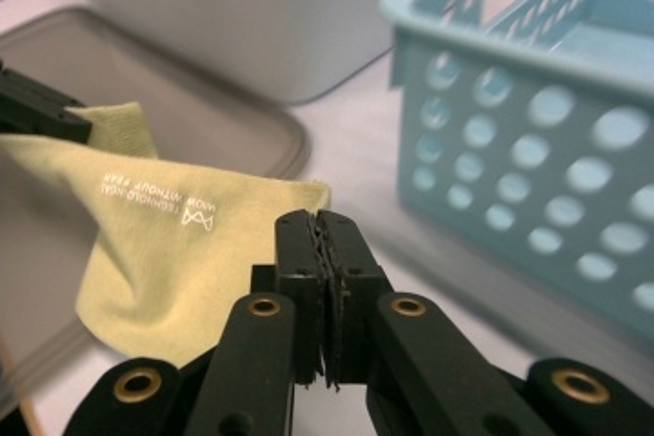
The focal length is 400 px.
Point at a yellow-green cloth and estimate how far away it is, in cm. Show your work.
Pixel: (186, 217)
Edge pixels: (93, 334), (164, 163)
Size in pixels = √((164 - 93)² + (334 - 163)²) = 185 px
Real size ≈ 6.4 cm
Distance from the camera = focal length · real size / size in pixels = 400 · 6.4 / 185 = 13.8 cm
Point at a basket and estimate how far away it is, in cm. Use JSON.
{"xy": [531, 77], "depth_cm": 9.7}
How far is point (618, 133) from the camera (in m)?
0.091
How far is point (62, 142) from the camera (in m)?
0.153
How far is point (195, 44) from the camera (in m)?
0.246
